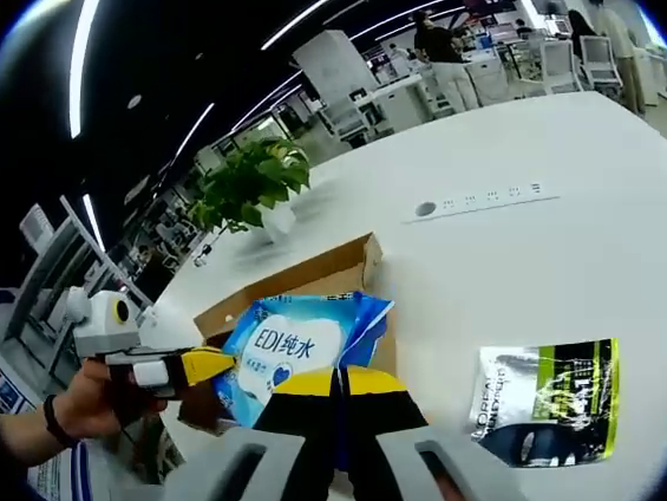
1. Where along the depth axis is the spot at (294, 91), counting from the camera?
Along the camera's viewing axis, the spot at (294, 91) is 5024 mm out.
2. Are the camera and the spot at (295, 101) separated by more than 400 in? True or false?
False.
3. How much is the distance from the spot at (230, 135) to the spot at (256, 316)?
Between the spot at (230, 135) and the spot at (256, 316), the distance is 6577 mm.
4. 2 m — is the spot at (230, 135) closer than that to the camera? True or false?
False.
